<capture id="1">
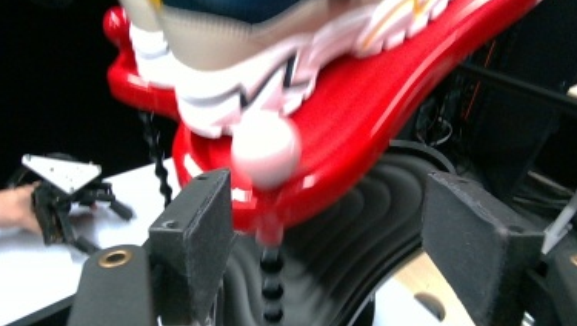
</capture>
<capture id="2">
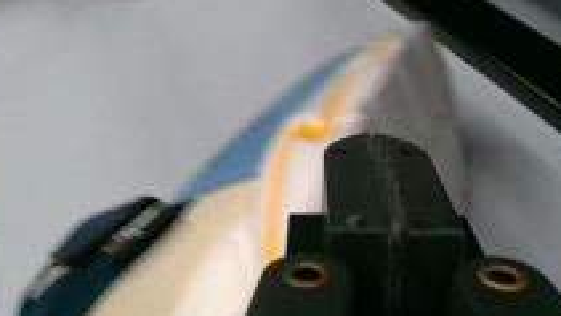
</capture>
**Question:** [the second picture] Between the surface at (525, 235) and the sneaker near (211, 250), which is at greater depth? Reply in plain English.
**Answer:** Between the surface at (525, 235) and the sneaker near (211, 250), the object deeper in the scene is the surface at (525, 235).

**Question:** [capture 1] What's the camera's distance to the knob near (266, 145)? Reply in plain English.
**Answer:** The distance between the lens and the knob near (266, 145) is 13.6 centimetres.

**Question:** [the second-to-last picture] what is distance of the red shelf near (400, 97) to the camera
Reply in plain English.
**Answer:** The picture puts the red shelf near (400, 97) at a depth of 17.7 centimetres.

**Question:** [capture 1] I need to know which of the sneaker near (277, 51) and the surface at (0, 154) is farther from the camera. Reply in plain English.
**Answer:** Given the sneaker near (277, 51) and the surface at (0, 154), the farther one from the lens is the surface at (0, 154).

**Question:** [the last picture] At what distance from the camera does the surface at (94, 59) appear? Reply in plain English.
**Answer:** The distance between the lens and the surface at (94, 59) is 36.4 centimetres.

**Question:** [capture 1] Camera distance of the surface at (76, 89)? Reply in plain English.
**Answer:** The surface at (76, 89) sits 108.5 centimetres from the camera.

